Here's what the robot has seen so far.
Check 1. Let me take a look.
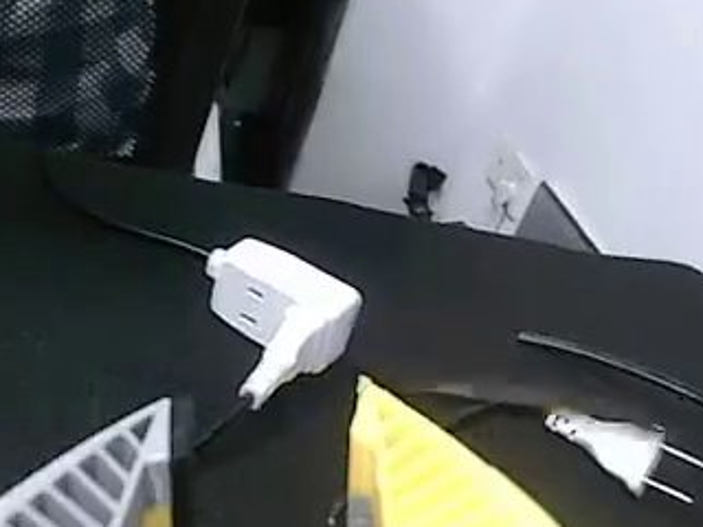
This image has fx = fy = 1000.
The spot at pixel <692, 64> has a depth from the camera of 124 cm.
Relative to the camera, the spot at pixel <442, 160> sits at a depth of 177 cm.
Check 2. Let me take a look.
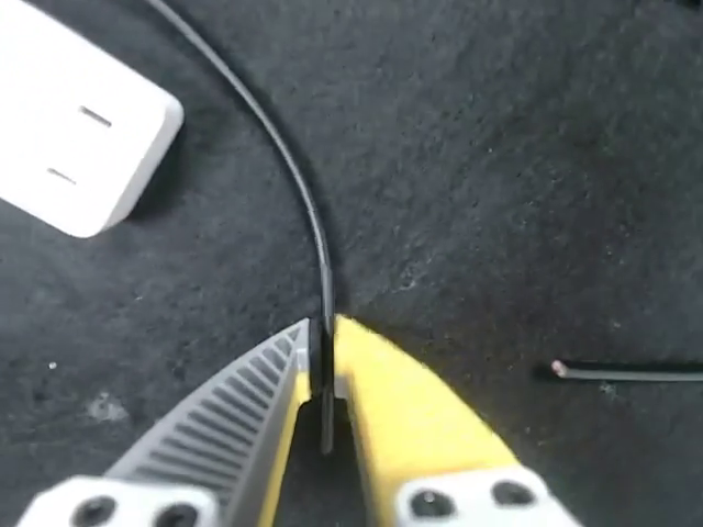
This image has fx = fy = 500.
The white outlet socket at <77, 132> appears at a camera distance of 8 cm.
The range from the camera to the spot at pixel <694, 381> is 13 cm.
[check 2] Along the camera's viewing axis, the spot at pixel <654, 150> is 11 cm out.
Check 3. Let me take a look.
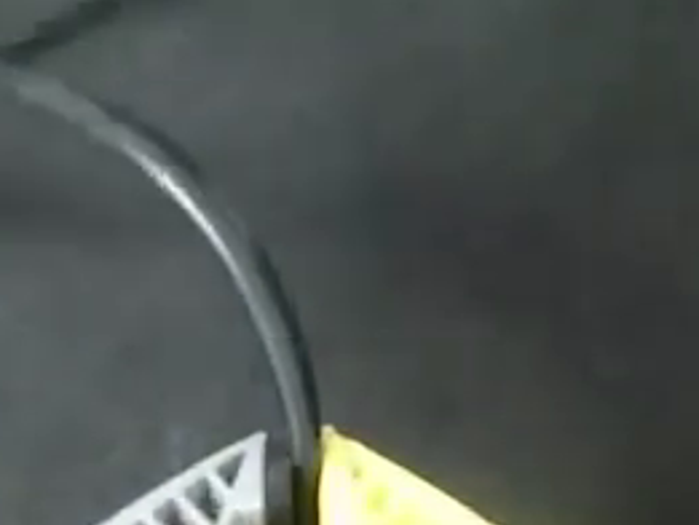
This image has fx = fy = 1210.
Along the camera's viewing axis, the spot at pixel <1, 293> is 19 cm out.
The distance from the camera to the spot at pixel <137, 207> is 19 cm.
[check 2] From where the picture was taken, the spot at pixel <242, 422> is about 9 cm away.
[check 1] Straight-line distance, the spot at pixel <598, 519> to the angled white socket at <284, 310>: 12 cm.
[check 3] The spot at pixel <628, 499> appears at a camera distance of 18 cm.
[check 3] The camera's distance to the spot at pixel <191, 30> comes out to 20 cm.
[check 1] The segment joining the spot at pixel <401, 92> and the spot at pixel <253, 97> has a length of 25 cm.
